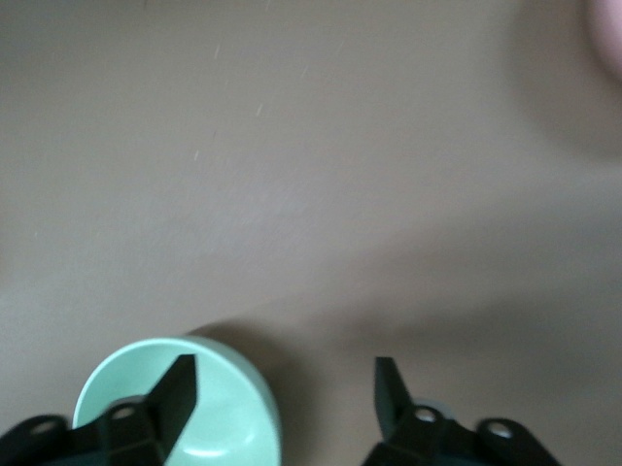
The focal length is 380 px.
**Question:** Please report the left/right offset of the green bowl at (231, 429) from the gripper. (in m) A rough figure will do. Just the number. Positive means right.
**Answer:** -0.05

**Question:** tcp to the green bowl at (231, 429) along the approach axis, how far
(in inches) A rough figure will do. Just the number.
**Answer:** 4

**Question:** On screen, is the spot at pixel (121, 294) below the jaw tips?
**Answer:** no

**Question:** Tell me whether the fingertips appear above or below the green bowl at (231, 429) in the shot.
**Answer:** above

